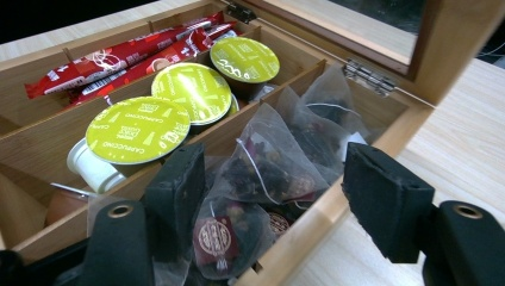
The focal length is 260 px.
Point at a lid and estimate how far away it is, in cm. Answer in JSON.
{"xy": [139, 129], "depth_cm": 13.5}
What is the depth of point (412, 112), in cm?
16.0
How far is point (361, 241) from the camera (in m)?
0.18
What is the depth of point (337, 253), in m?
0.18
